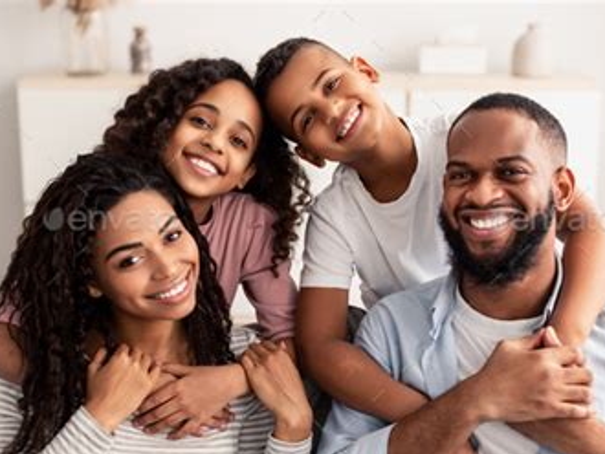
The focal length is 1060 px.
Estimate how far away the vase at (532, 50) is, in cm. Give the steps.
Opposite edges: (532, 22), (531, 78)
Physical size ≈ 20.3 cm
Size in the image = √((532 - 531)² + (78 - 22)²) = 56 px
Depth = focal length × physical size / size in the image = 1060 × 20.3 / 56 = 384.2 cm
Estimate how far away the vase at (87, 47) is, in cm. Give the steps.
Opposite edges: (94, 12), (93, 75)
Physical size ≈ 23.5 cm
Size in the image = √((94 - 93)² + (75 - 12)²) = 63 px
Depth = focal length × physical size / size in the image = 1060 × 23.5 / 63 = 395.4 cm
